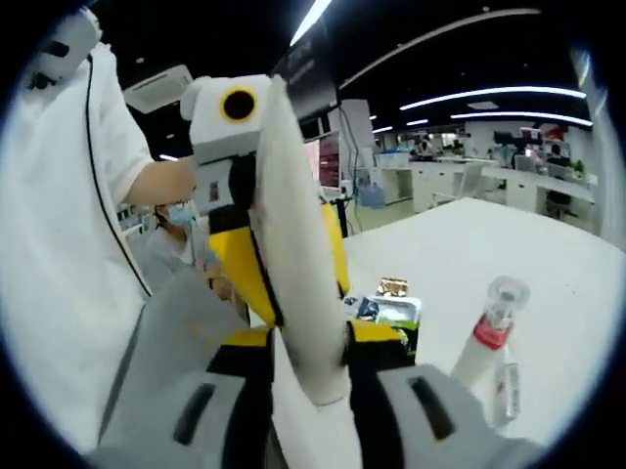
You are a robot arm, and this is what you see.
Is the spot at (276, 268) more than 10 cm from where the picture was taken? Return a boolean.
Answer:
false
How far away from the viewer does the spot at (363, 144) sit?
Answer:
428 cm
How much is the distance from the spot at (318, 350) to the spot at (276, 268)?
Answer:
4 cm
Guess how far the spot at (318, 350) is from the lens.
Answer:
8 cm
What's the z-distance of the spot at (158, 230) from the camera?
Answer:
68 cm
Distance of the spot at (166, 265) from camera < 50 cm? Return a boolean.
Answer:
false
